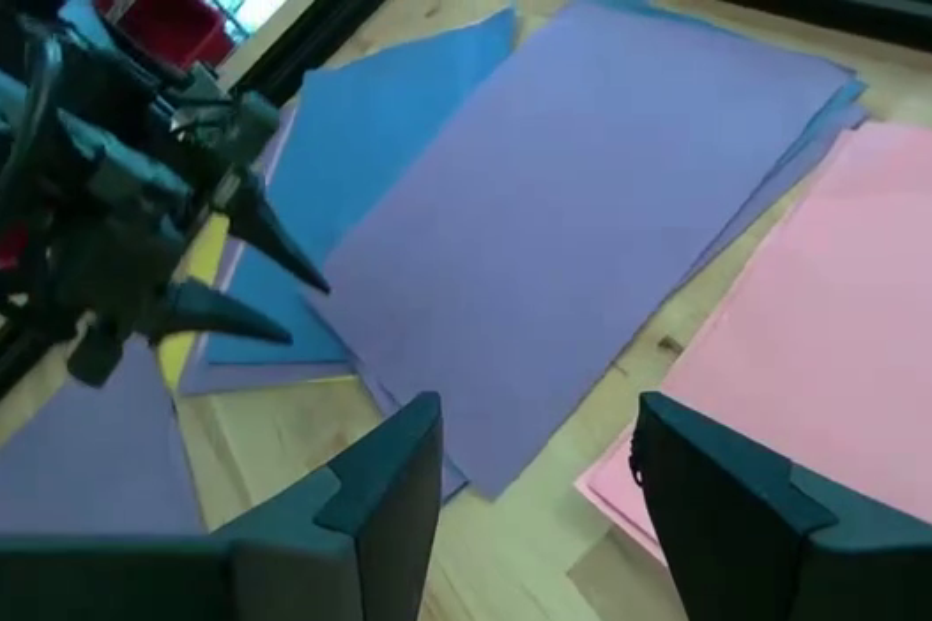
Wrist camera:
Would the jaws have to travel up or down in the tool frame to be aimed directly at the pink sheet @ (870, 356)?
Move the gripper down.
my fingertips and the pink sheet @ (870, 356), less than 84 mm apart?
No
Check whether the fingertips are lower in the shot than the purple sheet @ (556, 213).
Yes.
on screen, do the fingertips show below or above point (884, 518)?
In the photo, the fingertips are above point (884, 518).
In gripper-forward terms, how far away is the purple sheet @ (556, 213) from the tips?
The purple sheet @ (556, 213): 266 mm.
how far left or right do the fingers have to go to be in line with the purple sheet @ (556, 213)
Around 28 mm to the right.
